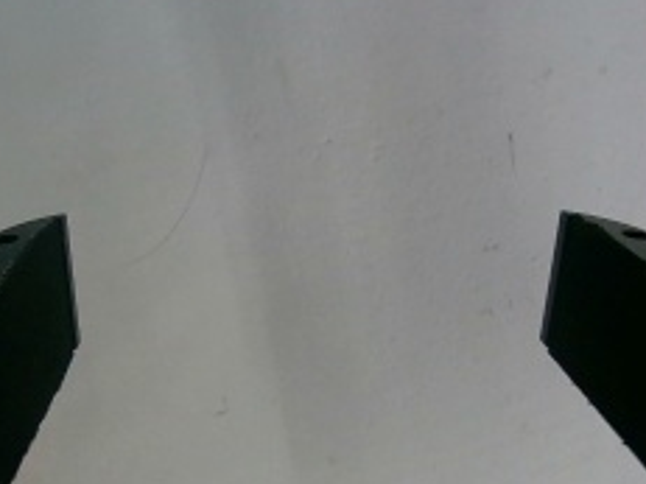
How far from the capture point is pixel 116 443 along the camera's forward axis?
251mm

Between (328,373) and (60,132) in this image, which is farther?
(328,373)

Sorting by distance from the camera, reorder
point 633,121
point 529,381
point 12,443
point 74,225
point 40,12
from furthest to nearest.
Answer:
1. point 529,381
2. point 633,121
3. point 74,225
4. point 40,12
5. point 12,443

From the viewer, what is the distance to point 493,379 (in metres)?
0.27

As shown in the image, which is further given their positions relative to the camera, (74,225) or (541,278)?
(541,278)

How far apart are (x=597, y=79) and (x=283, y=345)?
16.1 centimetres

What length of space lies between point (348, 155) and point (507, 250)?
0.08 meters

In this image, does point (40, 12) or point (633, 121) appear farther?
point (633, 121)

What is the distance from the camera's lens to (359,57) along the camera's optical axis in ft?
0.74

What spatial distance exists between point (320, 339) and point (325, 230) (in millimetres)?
46

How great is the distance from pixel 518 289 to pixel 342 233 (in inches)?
3.10

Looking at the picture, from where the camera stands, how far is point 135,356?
24.2 cm

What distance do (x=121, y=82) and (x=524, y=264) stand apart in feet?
0.58

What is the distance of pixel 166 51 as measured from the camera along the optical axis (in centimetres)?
21.3

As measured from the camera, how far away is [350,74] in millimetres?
227

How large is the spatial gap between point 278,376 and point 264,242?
58 millimetres

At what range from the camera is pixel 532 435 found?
28.5 cm

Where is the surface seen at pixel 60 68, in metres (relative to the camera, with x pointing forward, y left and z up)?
(0.207, 0.095, 0.063)

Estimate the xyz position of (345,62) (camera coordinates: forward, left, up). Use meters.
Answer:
(0.226, -0.008, 0.067)

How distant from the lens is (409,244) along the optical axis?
0.25m

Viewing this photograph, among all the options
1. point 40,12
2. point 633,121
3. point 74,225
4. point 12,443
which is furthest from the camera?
point 633,121

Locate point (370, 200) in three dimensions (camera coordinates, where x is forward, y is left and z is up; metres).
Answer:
(0.242, -0.018, 0.017)

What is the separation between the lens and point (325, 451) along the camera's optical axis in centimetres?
26.9
